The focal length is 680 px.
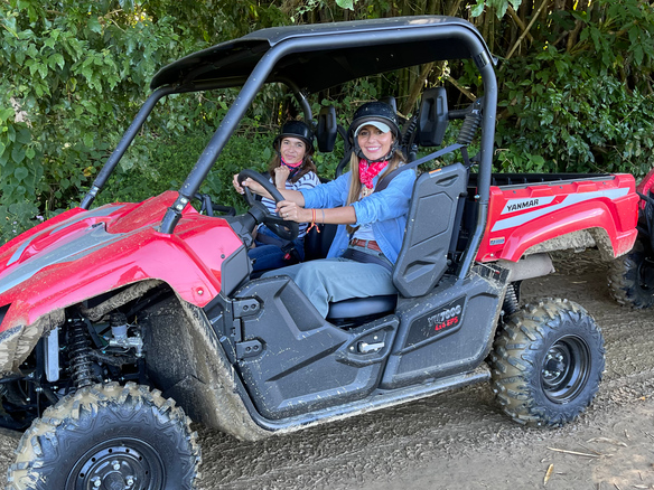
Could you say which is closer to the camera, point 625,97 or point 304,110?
point 304,110

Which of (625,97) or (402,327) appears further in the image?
(625,97)

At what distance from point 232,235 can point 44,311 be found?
70 centimetres

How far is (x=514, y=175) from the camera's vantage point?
166 inches

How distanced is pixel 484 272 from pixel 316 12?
5400 mm

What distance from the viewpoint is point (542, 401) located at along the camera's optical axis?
129 inches

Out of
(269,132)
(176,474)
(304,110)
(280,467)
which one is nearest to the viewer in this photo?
(176,474)

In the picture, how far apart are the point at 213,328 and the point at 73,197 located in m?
3.84

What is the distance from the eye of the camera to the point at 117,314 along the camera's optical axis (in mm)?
2596

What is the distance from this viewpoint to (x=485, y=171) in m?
2.83

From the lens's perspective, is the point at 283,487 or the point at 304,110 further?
the point at 304,110

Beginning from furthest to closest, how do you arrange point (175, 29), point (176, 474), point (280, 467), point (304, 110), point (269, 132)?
point (269, 132) > point (175, 29) > point (304, 110) > point (280, 467) > point (176, 474)

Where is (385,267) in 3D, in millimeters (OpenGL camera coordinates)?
(251, -99, -2956)

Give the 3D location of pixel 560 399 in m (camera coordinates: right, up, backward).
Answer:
(1.13, -0.75, -3.38)

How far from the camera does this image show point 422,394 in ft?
9.71

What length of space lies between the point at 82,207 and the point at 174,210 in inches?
41.2

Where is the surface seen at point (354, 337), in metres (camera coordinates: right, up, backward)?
(0.11, -0.37, -2.71)

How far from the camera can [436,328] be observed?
9.58 ft

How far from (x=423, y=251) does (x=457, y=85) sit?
4.83 m

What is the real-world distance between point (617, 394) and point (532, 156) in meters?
4.00

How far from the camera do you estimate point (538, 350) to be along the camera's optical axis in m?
3.21

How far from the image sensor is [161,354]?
8.88 ft

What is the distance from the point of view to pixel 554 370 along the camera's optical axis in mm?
3435
